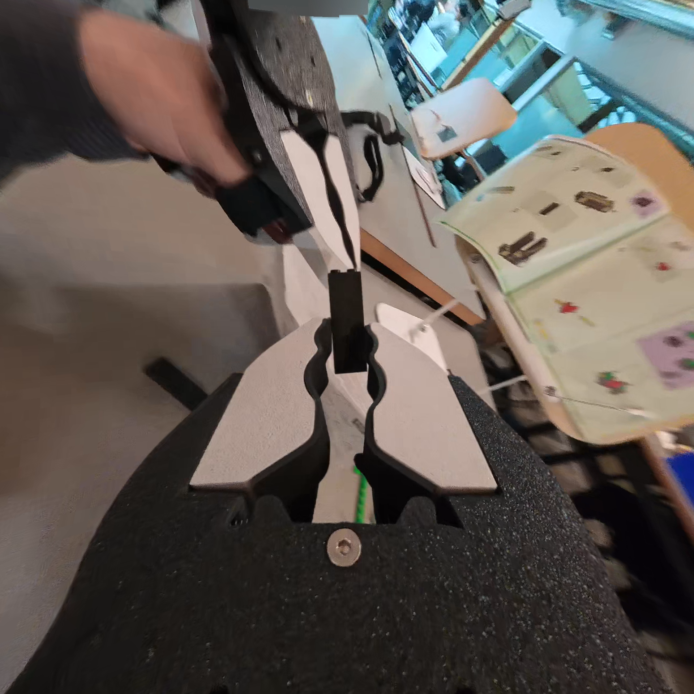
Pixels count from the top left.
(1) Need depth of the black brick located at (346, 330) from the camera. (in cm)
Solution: 14.0cm
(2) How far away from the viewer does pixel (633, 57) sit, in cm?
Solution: 355.3cm
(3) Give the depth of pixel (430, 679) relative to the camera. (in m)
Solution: 0.037m
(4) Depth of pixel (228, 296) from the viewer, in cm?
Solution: 30.9cm
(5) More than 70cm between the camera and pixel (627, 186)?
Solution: no
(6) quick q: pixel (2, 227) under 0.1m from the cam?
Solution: no
